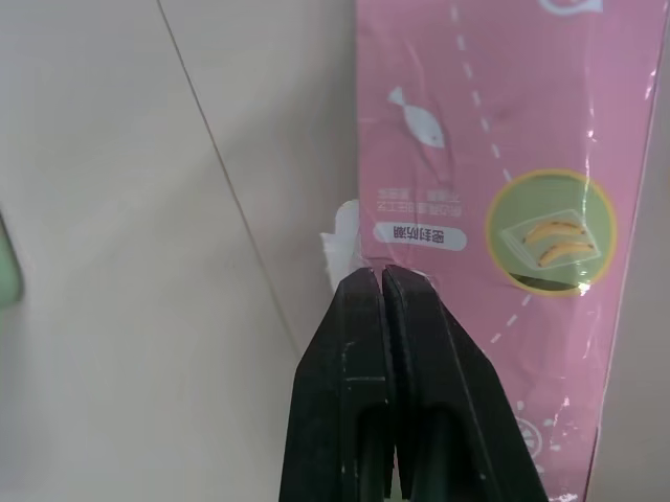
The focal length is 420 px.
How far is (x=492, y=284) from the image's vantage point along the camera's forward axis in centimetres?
9.4

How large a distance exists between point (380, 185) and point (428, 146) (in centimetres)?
1.6

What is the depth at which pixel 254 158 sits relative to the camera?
15.5cm

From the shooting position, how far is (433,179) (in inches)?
3.80

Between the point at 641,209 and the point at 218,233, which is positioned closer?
the point at 641,209

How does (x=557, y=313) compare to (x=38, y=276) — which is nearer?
(x=557, y=313)

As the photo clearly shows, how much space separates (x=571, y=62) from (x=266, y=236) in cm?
11.4

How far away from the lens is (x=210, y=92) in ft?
0.521

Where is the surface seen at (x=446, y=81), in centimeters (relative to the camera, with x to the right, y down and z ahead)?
(2.4, -3.8, 9.0)

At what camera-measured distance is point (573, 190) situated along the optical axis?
3.29 inches

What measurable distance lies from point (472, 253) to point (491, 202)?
0.013m

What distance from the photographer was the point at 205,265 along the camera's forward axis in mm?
180

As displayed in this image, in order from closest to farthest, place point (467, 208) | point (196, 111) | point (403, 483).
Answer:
point (403, 483) < point (467, 208) < point (196, 111)

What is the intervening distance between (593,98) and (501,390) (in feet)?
0.195

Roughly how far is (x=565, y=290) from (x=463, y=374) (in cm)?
4.1

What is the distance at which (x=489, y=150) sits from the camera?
8.9cm

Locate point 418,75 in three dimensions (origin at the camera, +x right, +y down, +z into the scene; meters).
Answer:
(0.019, -0.040, 0.093)

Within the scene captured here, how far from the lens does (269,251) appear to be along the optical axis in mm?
162

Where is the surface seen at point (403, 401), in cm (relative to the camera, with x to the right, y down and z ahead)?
(1.1, 2.3, 6.4)

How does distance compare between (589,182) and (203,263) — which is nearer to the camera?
(589,182)

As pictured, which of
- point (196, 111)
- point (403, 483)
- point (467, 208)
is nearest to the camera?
point (403, 483)

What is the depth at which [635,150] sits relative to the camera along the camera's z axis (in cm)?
8.1
